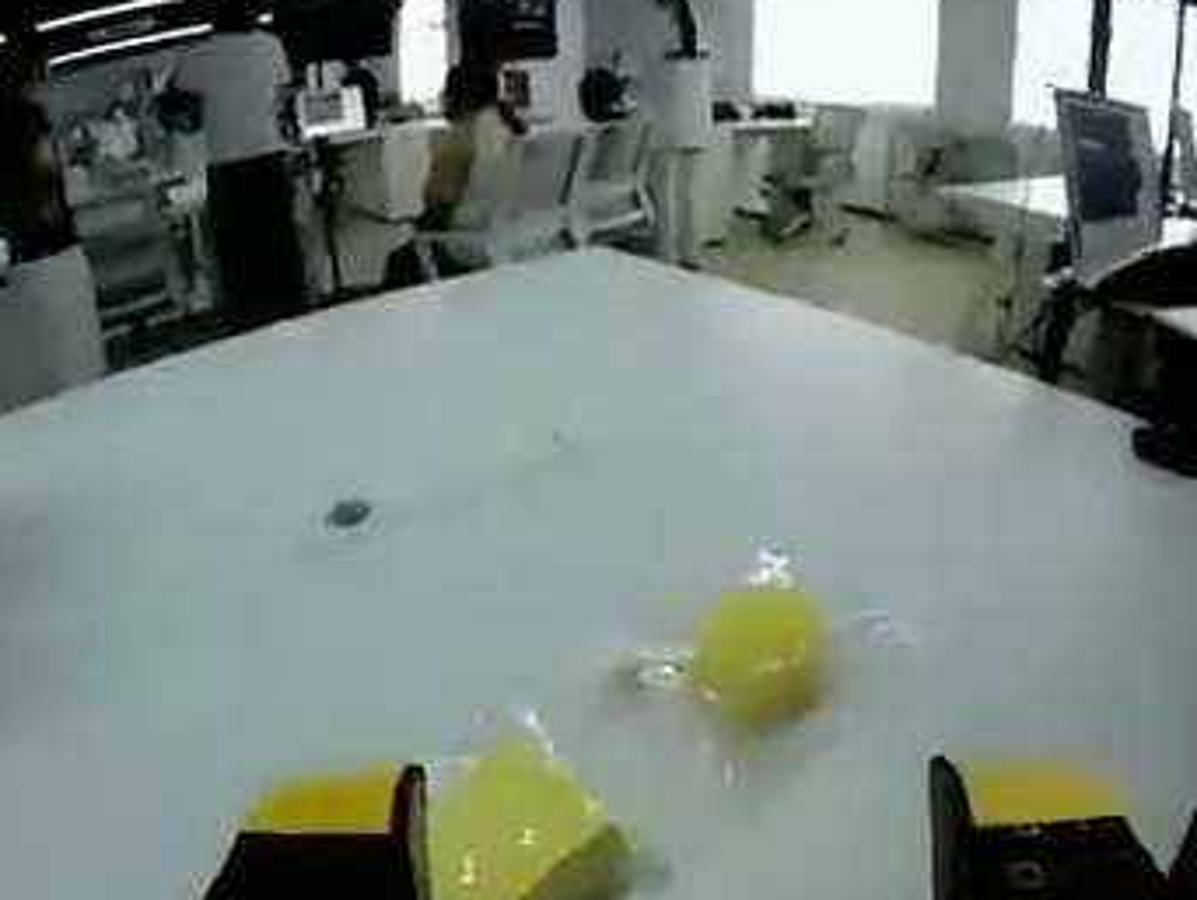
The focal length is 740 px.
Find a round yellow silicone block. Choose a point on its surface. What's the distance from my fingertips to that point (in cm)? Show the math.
Where the fingertips would meet: at (666, 710), depth ≈ 12.4 cm
Round yellow silicone block: at (761, 642), depth ≈ 39.6 cm
Forward = object depth − fingertip depth = 39.6 − 12.4 = 27.2 cm
Right of the fingertips ≈ 4.7 cm
Down from the fingertips ≈ 7.0 cm
Total distance = √(forward² + right² + down²) = √(27.2² + 4.7² + 7.0²) = 28.5 cm
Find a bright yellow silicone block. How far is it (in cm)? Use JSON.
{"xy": [530, 859], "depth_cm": 26.5}
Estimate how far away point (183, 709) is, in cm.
36.1
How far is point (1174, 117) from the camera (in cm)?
144.3
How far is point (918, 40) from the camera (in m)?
4.557
